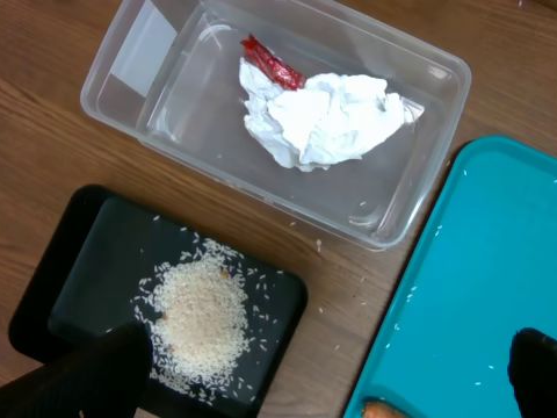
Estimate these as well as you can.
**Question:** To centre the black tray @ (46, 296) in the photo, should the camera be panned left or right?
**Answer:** Left

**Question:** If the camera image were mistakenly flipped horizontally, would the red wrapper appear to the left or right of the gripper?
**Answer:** Right

